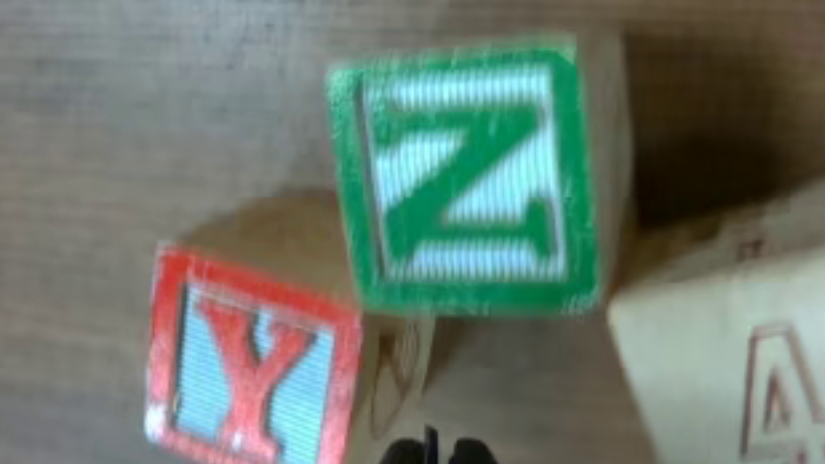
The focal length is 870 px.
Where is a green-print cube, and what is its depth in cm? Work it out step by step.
Pixel: (481, 129)
Edge pixels: (473, 46), (495, 312)
Size in pixels = √((495 - 473)² + (312 - 46)²) = 267 px
Physical size ≈ 3.0 cm
Distance from the camera = focal length · physical size / size in pixels = 870 · 3.0 / 267 = 9.8 cm
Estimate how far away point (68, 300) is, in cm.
16.0
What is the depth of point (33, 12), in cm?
14.9
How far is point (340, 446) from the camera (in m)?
0.109
